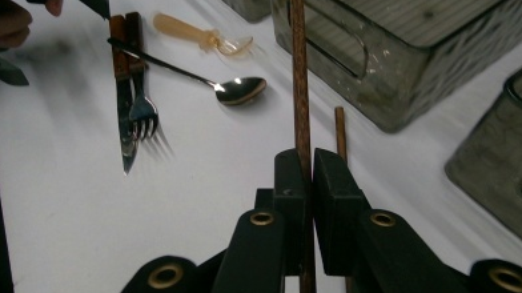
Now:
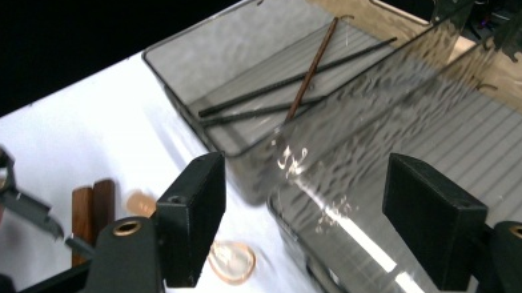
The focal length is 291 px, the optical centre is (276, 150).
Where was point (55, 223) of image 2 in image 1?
out of view
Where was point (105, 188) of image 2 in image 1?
[134, 18]
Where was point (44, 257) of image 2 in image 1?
[89, 61]
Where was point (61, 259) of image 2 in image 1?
[103, 60]
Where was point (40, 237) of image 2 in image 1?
[85, 51]
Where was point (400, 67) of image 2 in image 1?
out of view
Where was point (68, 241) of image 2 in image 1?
[109, 40]
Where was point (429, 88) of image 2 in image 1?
out of view
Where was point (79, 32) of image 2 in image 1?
out of view
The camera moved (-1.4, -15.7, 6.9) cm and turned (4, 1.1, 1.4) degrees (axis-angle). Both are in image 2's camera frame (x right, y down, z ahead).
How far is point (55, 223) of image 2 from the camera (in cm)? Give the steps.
In image 1: out of view, so can't triangulate
Depth ~ 18.5 cm
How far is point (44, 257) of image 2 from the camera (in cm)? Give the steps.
In image 1: (89, 61)
Lens distortion: small
Without the rotation = (89, 61) rotated by (-4, -1.1, -1.4) degrees = (83, 86)
Shift in y = 86 - 257 = -171 px
Pixels from centre = 86 - 150 = -64 px
Depth = (focal length * move down - pixels from centre * move ahead) / shift = (291 * (-15.7) - (-64) * 6.9) / (-171) = (-4568.7 - (-441.6)) / (-171) = -4127.1 / (-171) = 24.1 cm
